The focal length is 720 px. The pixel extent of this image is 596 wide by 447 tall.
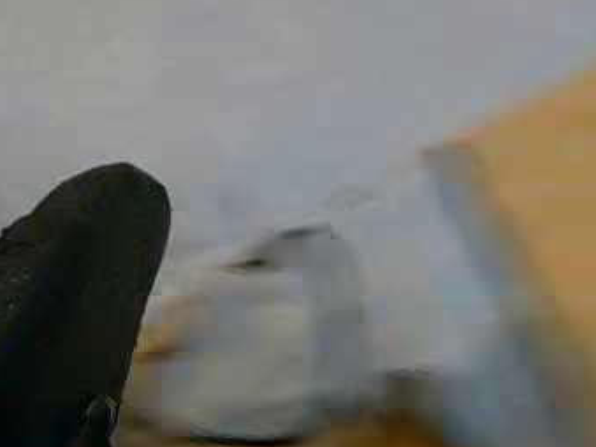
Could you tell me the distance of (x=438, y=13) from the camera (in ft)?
1.475

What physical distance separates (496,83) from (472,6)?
3.51 inches

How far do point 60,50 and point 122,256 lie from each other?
0.481 metres

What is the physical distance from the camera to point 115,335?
0.279 ft

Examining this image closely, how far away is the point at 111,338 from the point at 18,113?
1.444ft

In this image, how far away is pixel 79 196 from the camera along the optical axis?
0.295 ft

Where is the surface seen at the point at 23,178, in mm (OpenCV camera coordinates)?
(-168, -28, 446)

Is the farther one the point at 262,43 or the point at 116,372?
the point at 262,43

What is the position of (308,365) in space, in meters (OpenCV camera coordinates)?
(0.005, 0.060, 0.312)

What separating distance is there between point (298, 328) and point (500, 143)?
121mm

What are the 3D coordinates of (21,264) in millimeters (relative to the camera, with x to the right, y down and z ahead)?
(-28, 4, 74)

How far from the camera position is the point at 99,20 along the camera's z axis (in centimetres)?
54.8

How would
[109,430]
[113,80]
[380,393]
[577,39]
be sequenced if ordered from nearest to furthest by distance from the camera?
1. [109,430]
2. [380,393]
3. [577,39]
4. [113,80]

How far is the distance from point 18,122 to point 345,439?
1.013 ft

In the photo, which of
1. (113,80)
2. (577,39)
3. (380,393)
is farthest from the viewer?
(113,80)

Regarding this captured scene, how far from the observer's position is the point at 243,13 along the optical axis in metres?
0.509

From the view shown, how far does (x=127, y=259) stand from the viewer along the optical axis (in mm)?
91

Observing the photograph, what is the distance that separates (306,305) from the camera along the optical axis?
0.318 m

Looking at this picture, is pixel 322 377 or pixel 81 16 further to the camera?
pixel 81 16

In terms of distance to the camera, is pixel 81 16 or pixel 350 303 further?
pixel 81 16

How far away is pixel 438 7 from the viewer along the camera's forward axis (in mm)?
455

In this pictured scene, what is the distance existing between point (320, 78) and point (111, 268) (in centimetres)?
35.8

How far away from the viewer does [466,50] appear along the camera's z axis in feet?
1.356
